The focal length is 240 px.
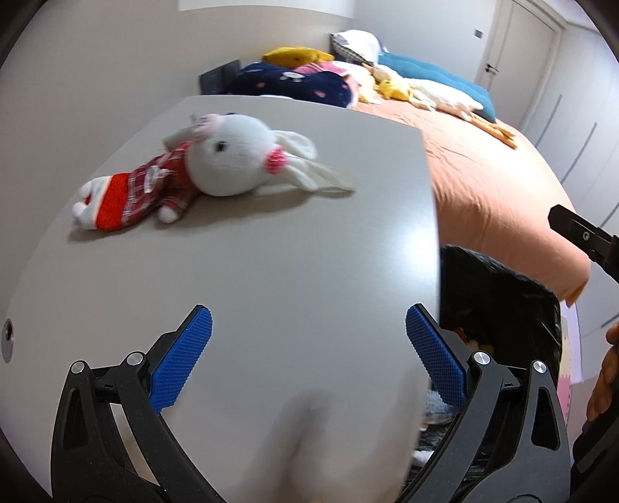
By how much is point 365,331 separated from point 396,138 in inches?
11.89

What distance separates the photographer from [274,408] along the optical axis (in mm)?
133

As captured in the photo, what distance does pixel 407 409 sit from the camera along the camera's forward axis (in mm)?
133

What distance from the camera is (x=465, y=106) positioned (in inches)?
42.83

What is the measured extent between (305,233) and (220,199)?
0.324ft

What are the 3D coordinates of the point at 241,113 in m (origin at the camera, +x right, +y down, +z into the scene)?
(-0.117, -0.230, 0.352)

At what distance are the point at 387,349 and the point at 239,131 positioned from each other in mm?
218

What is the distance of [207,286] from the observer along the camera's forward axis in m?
0.180

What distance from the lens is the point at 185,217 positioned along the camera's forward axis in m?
0.219

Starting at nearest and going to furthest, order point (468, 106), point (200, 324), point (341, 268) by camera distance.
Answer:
point (200, 324)
point (341, 268)
point (468, 106)

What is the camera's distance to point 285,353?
155mm

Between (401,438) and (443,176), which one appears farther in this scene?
(443,176)

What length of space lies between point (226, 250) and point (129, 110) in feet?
1.172

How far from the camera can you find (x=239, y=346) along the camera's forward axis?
0.510 feet

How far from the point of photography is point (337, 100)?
47.2 centimetres

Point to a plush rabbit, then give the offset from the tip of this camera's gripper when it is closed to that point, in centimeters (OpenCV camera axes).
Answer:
[216, 169], offset (-8.4, -10.6, 6.6)

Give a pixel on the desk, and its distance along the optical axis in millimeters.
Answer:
(291, 271), 193 millimeters

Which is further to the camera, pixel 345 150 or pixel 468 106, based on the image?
pixel 468 106

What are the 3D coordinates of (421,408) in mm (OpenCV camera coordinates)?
(83, 120, 133)
